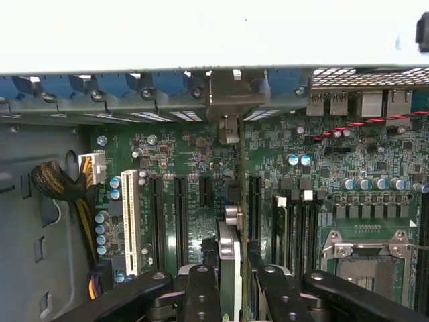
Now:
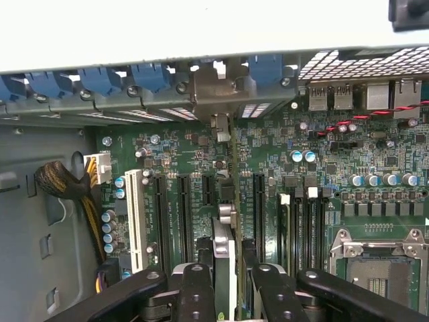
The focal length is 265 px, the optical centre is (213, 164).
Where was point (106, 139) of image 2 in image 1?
[101, 138]
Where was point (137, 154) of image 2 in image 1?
[134, 154]
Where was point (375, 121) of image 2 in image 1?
[366, 127]
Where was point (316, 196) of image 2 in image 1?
[311, 198]
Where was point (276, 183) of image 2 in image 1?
[272, 185]
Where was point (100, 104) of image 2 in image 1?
[112, 105]
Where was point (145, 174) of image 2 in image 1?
[141, 174]
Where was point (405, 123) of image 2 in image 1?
[395, 130]
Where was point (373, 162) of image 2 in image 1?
[363, 167]
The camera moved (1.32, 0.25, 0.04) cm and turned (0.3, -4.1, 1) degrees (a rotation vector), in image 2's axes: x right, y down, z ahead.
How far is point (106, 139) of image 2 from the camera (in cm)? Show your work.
Same point in image 1: (101, 138)
Lens distortion: small
Corrected for the turn = (101, 138) rotated by (-0.3, 4.1, -1) degrees = (122, 142)
Shift in x = 122 − 106 = 16 px
Pixels from centre = 122 − 213 = -91 px
Depth = (focal length × move right − pixels from centre × move ahead) / shift = (265 × 1.32 − (-91) × 0.04) / 16 = (349.8 − (-3.64)) / 16 = 353.44 / 16 = 22.1 cm
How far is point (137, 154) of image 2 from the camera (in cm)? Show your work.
Same point in image 1: (134, 154)
Lens distortion: small
Corrected for the turn = (134, 154) rotated by (-0.3, 4.1, -1) degrees = (154, 157)
Shift in x = 154 − 137 = 17 px
Pixels from centre = 154 − 213 = -59 px
Depth = (focal length × move right − pixels from centre × move ahead) / shift = (265 × 1.32 − (-59) × 0.04) / 17 = (349.8 − (-2.36)) / 17 = 352.16 / 17 = 20.7 cm
